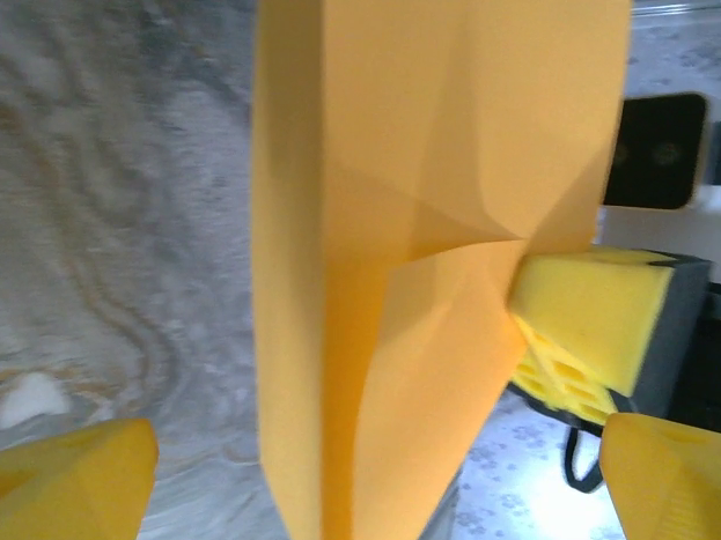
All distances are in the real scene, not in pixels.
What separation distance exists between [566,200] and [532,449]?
658mm

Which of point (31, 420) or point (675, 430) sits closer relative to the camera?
point (675, 430)

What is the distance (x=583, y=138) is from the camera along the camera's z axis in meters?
0.12

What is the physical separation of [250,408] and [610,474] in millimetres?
200

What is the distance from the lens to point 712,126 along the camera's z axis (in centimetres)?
15.3

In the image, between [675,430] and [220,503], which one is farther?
[220,503]

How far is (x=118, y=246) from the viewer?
16.9 cm

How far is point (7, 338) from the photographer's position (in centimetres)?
14.2

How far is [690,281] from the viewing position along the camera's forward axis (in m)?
0.12

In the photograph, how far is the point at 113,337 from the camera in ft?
0.57

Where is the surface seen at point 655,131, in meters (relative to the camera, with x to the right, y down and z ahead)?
(0.109, -0.052, 0.165)

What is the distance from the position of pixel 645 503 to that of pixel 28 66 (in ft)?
0.62

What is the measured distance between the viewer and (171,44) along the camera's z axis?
174mm

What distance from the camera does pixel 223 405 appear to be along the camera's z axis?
233 millimetres

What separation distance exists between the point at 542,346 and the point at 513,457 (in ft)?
2.17

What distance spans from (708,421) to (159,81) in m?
0.22

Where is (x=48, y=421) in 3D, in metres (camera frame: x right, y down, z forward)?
(-0.108, 0.052, 0.157)

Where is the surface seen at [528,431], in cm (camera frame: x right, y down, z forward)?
(25.4, 24.5, 67.9)

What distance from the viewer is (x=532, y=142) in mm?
109

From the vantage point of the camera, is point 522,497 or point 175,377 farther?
point 522,497

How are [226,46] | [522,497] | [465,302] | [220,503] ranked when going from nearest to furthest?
[465,302] < [226,46] < [220,503] < [522,497]

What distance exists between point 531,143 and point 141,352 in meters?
0.16

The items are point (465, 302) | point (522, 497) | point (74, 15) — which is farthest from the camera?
point (522, 497)
